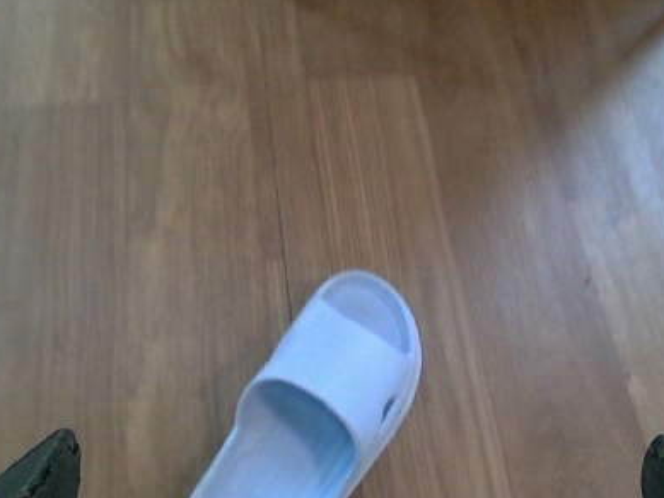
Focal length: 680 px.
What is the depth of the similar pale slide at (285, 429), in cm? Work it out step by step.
Physical size ≈ 10.1 cm
Opposite edges: (240, 398), (359, 481)
Size in the image = sqrt((359 - 240)^2 + (481 - 398)^2) = 145 px
Depth = focal length * physical size / size in the image = 680 * 10.1 / 145 = 47.4 cm
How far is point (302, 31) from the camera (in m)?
0.673
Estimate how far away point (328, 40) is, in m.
0.670
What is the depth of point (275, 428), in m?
0.490
